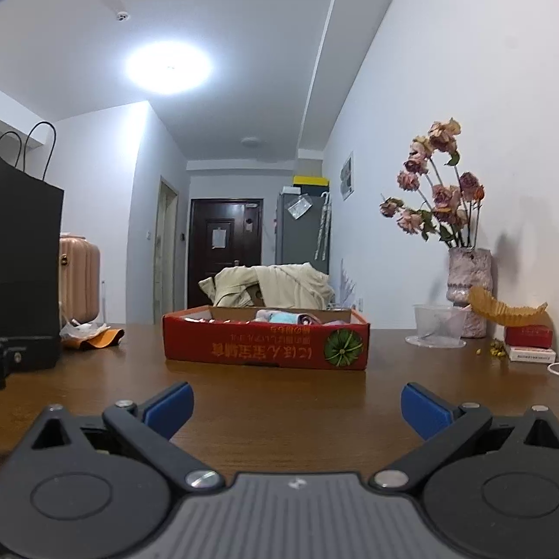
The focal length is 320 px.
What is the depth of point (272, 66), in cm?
219.1
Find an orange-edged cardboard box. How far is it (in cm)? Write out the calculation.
Position in the image: (322, 347)
Opposite edges: (163, 334), (369, 340)
Apparent size = sqrt((369 - 163)^2 + (340 - 334)^2) = 206 px
Real size ≈ 32.5 cm
Depth = focal length * real size / apparent size = 320 * 32.5 / 206 = 50.5 cm
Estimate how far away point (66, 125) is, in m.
2.418
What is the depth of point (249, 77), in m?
2.349
